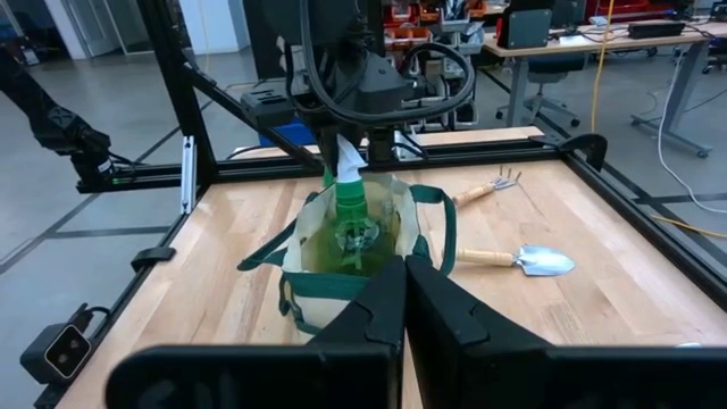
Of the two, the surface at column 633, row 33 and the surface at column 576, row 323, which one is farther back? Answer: The surface at column 633, row 33
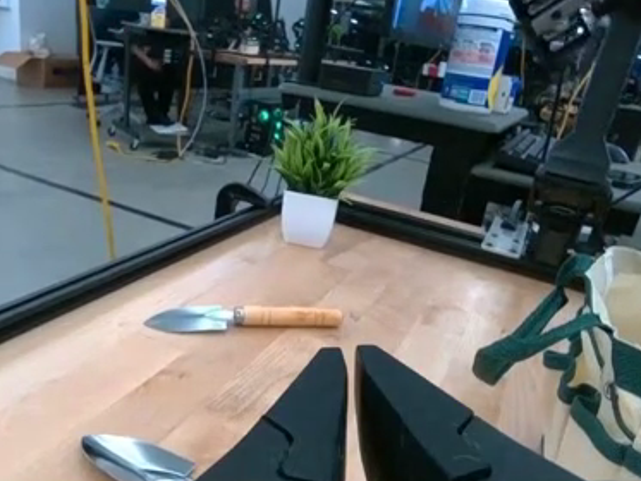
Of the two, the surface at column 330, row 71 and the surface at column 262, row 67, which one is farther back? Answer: The surface at column 262, row 67
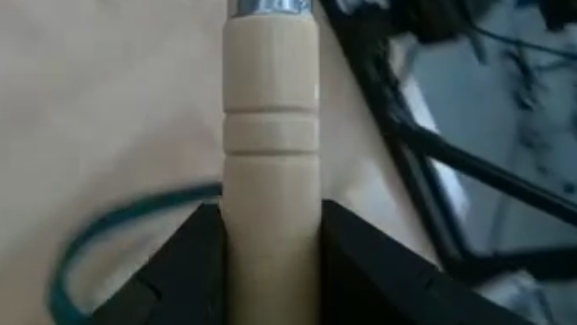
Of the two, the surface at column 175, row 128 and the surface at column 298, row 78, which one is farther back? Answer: The surface at column 175, row 128
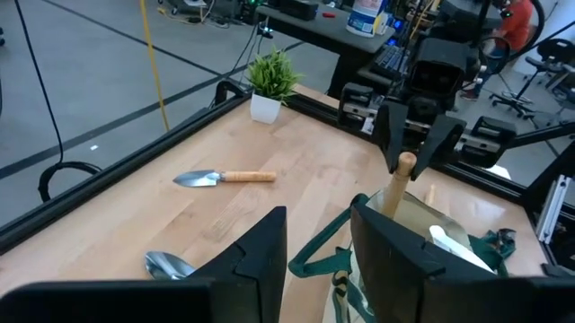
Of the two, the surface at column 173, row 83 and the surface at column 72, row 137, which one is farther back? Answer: The surface at column 173, row 83
